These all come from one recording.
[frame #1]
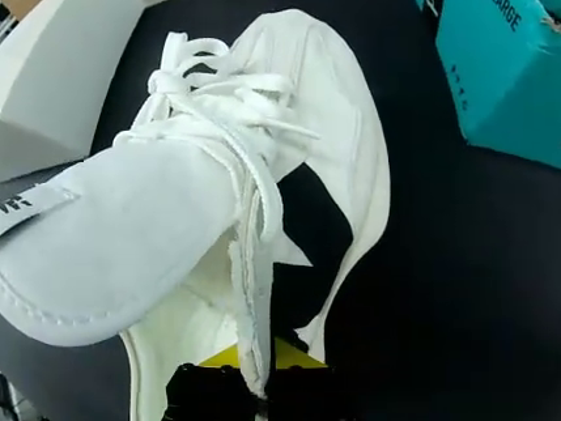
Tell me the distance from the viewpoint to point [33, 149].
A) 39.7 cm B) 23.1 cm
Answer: B) 23.1 cm
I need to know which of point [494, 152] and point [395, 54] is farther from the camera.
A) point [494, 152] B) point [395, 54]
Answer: B) point [395, 54]
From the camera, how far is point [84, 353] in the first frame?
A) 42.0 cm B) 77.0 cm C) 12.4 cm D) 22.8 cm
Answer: D) 22.8 cm
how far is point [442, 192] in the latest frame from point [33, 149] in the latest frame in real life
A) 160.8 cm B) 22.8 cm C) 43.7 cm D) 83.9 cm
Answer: C) 43.7 cm
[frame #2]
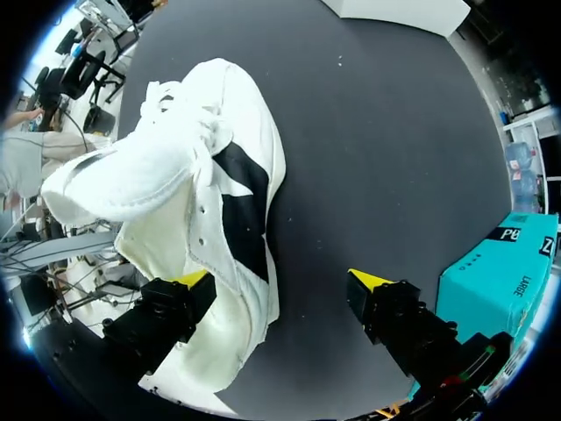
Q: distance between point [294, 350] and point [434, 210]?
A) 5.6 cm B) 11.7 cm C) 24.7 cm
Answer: C) 24.7 cm
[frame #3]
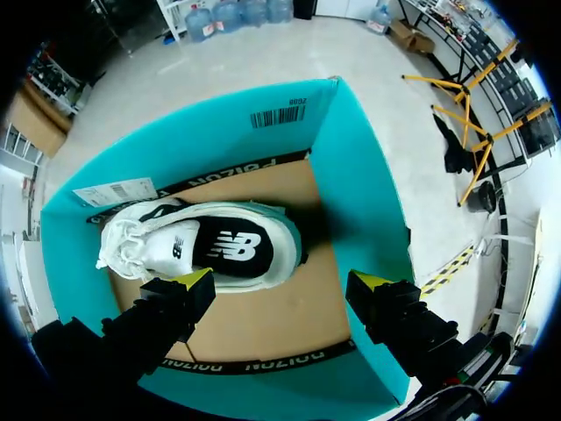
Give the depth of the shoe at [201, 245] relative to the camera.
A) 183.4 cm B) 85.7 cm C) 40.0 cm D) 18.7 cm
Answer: D) 18.7 cm
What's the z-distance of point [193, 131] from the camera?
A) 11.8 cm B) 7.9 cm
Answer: A) 11.8 cm
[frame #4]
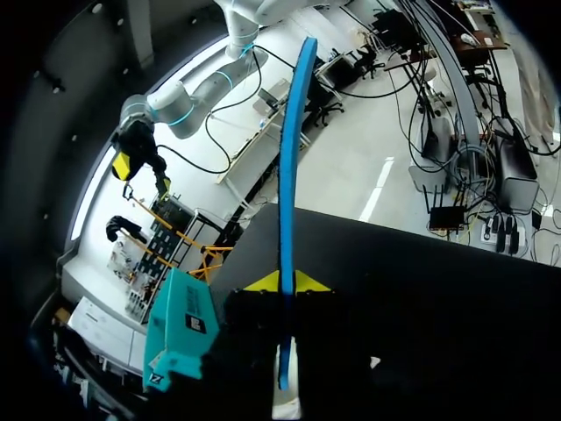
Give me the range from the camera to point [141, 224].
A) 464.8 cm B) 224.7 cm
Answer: B) 224.7 cm
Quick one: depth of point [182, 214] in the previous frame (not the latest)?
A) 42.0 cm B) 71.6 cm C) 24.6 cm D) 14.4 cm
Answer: D) 14.4 cm
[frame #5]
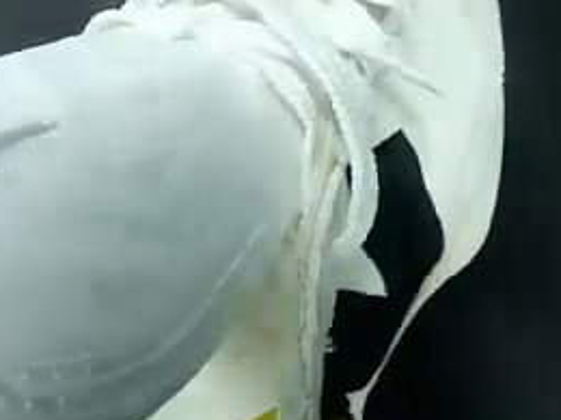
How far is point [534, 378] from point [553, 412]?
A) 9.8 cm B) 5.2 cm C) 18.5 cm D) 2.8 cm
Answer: D) 2.8 cm
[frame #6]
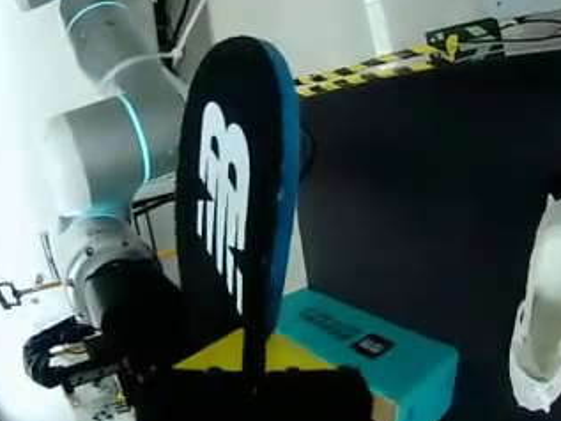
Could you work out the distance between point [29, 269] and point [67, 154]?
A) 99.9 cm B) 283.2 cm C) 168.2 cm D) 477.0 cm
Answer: B) 283.2 cm
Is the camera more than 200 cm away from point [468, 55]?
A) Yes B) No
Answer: B) No
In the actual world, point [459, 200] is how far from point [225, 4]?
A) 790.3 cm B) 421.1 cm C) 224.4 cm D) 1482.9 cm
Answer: C) 224.4 cm
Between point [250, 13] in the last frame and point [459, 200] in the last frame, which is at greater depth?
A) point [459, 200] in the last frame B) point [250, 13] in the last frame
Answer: B) point [250, 13] in the last frame
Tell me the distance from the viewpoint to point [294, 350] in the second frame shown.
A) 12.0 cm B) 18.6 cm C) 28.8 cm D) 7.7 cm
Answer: B) 18.6 cm
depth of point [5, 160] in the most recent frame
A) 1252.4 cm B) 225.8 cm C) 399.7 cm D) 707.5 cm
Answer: B) 225.8 cm
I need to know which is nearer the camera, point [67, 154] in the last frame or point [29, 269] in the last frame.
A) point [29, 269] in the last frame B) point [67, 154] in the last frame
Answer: B) point [67, 154] in the last frame
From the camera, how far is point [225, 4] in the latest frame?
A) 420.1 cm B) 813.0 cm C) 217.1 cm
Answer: C) 217.1 cm
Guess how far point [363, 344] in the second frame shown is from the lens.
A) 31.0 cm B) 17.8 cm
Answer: B) 17.8 cm
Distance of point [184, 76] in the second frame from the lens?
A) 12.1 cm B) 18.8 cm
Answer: B) 18.8 cm
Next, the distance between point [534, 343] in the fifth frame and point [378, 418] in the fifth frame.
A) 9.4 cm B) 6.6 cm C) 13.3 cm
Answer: A) 9.4 cm
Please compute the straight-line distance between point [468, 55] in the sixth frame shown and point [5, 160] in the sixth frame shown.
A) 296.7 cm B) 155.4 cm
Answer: A) 296.7 cm
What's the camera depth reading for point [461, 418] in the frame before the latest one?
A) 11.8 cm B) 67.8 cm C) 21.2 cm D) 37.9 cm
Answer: C) 21.2 cm
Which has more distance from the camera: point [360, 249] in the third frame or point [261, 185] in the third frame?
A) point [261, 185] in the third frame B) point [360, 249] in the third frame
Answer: A) point [261, 185] in the third frame
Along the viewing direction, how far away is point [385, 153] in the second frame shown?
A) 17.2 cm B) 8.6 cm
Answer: A) 17.2 cm
